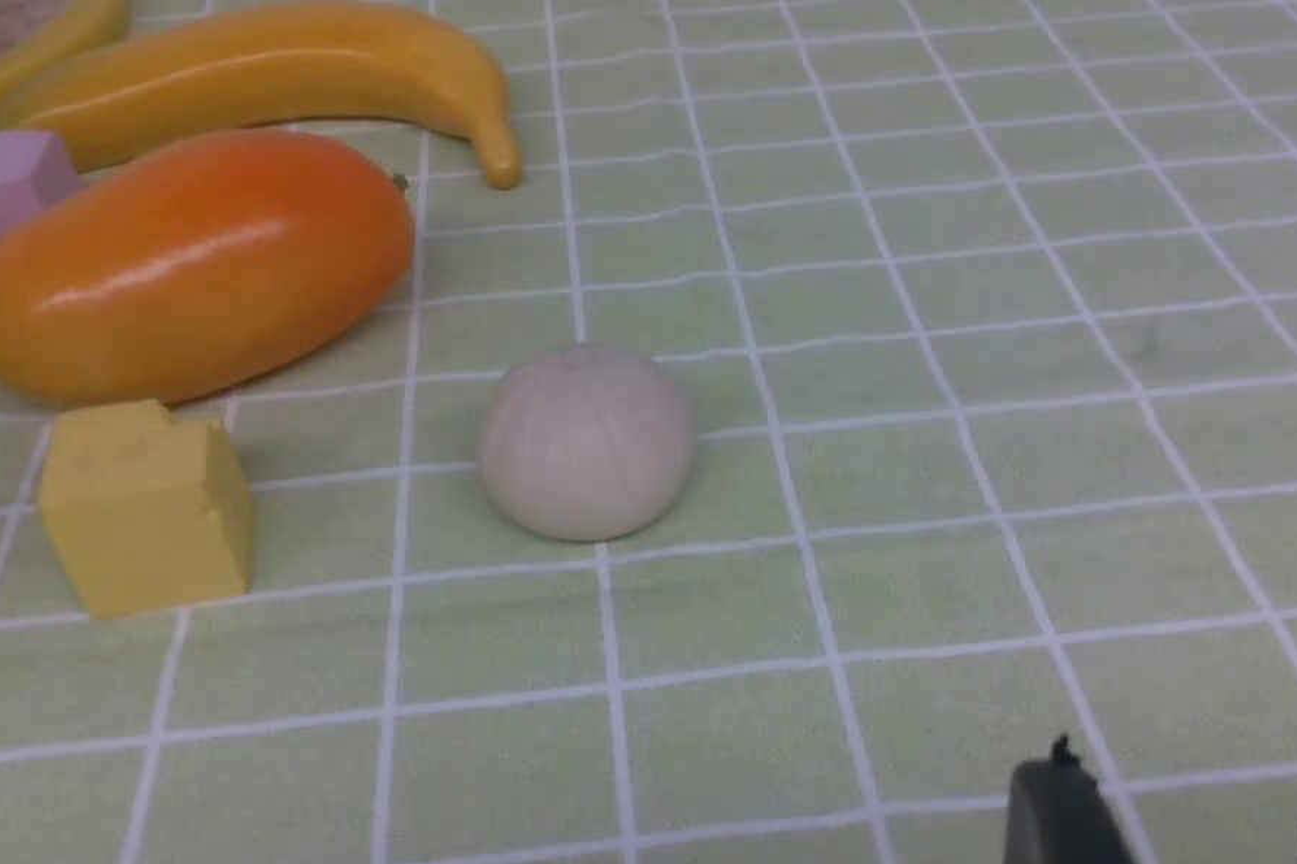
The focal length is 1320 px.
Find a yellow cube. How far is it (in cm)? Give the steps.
Location: (146, 502)
Edges: (43, 523), (247, 487)
Size in pixels = √((247 - 43)² + (523 - 487)²) = 207 px
Actual size ≈ 4.5 cm
Distance from the camera = focal length · actual size / size in pixels = 1320 · 4.5 / 207 = 28.7 cm
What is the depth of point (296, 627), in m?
0.306
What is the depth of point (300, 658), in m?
0.299
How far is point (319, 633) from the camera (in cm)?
30.4
